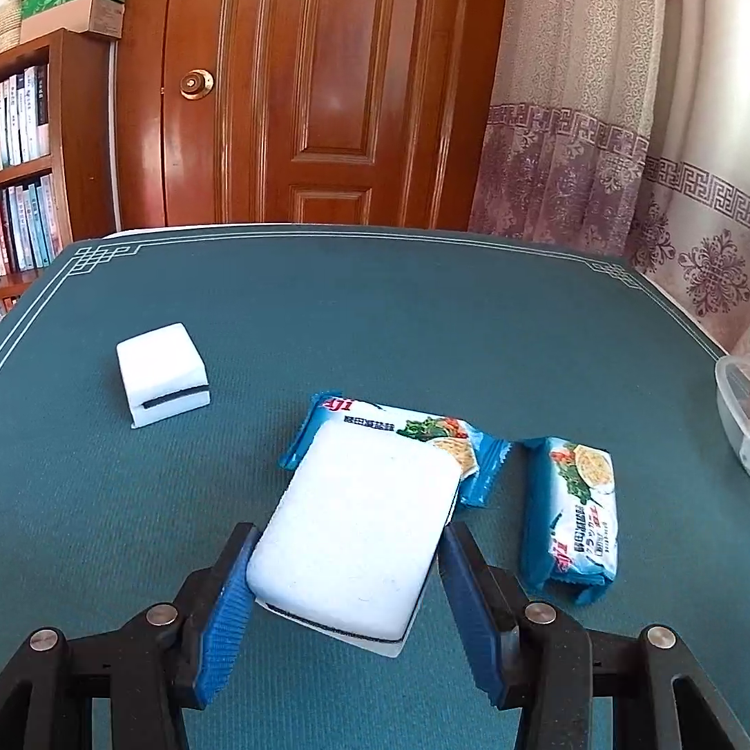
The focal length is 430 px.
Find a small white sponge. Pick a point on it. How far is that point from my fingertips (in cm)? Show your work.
Where the fingertips would meet: pixel (354, 531), depth ≈ 13.1 cm
Small white sponge: pixel (342, 560), depth ≈ 10.4 cm
Ahead = object depth − fingertip depth = 10.4 − 13.1 = -2.7 cm
Right of the fingertips ≈ -0.3 cm
Down from the fingertips ≈ 0.1 cm
Straight-line distance = √(ahead² + right² + down²) = √((-2.7)² + (-0.3)² + 0.1²) = 2.7 cm
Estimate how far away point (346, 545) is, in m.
0.106
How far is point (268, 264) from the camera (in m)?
0.369
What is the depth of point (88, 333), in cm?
27.3
